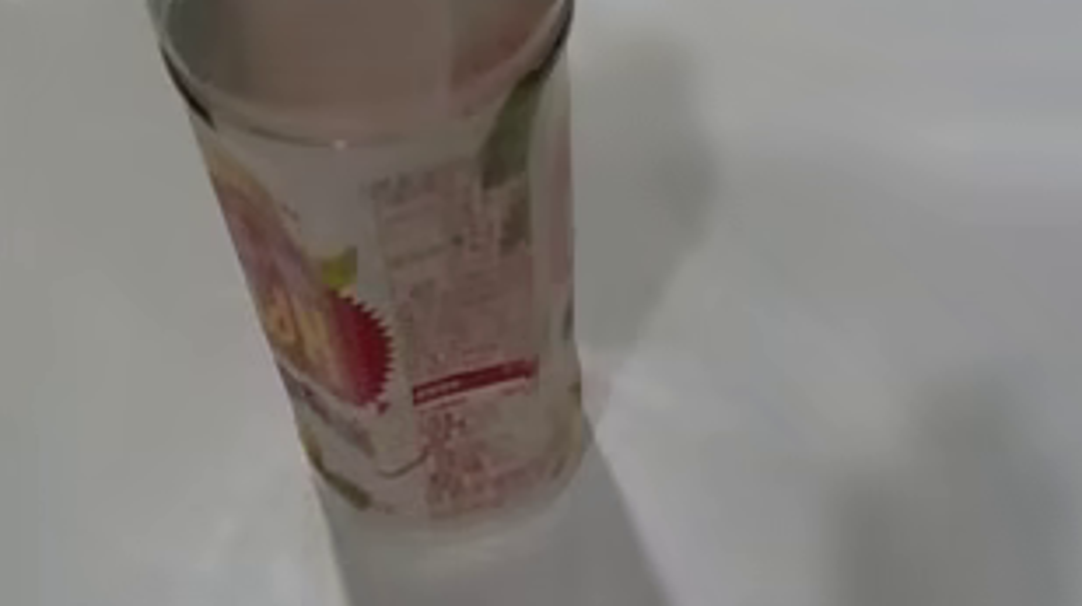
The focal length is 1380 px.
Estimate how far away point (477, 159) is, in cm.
22.2
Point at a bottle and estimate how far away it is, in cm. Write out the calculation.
Pixel: (362, 5)
Edges: (152, 17), (569, 7)
Apparent size = √((569 − 152)² + (17 − 7)²) = 417 px
True size ≈ 6.4 cm
Distance from the camera = focal length × true size ÷ apparent size = 1380 × 6.4 ÷ 417 = 21.2 cm
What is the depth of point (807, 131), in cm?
38.6
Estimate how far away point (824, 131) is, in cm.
38.5
